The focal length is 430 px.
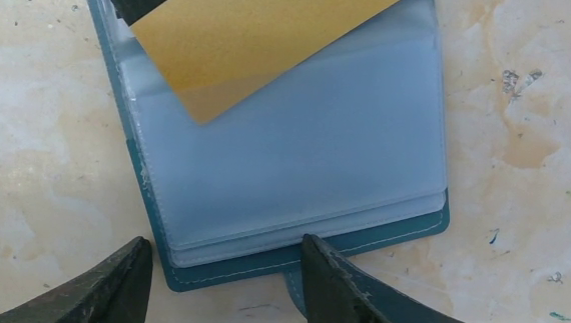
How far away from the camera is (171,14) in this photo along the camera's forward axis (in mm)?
120

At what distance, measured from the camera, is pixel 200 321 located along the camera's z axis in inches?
6.17

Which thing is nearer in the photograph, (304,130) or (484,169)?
(304,130)

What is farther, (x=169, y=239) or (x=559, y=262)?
(x=559, y=262)

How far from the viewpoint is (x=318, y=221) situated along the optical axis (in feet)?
0.48

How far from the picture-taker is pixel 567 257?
182 millimetres

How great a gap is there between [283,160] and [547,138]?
0.10 m

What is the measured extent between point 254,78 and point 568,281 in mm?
154

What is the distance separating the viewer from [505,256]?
0.18 meters

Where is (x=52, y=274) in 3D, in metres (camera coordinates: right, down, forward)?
(-0.081, 0.039, 0.141)

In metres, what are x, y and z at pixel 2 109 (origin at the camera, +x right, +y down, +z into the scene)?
(-0.088, -0.016, 0.126)

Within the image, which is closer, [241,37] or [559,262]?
[241,37]

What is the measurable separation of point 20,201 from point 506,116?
16.9 cm

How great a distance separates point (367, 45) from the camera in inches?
5.35

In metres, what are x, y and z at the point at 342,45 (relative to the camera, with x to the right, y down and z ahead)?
(0.016, -0.035, 0.134)

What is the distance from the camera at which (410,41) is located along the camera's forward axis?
138 mm

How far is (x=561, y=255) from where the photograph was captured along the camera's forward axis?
0.18 meters

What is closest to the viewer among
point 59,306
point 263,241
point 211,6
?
point 59,306

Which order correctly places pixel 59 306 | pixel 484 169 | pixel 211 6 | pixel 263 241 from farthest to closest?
pixel 484 169 → pixel 263 241 → pixel 211 6 → pixel 59 306

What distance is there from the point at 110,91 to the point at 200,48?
0.108ft

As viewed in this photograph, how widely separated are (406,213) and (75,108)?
0.11 m

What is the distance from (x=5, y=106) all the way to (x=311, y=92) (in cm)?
9.5

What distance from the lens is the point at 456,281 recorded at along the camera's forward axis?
0.572ft
